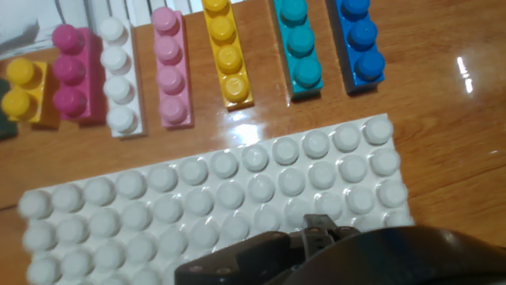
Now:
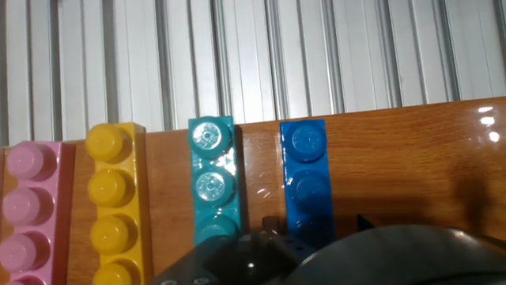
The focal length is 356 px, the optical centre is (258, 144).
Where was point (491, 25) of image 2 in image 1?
out of view
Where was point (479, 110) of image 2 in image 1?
out of view
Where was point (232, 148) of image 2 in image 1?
out of view
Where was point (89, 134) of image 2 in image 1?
out of view
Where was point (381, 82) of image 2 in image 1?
out of view
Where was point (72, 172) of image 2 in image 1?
[186, 35]
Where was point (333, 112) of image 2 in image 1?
out of view
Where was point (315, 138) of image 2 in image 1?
out of view
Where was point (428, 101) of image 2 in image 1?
out of view
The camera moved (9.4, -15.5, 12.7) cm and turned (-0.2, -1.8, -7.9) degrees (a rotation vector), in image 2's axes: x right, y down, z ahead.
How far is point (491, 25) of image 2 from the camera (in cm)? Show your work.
In image 1: out of view, so can't triangulate
Depth by eye ≈ 28.8 cm
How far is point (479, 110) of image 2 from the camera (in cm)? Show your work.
In image 1: out of view, so can't triangulate
Depth by eye ≈ 28.0 cm
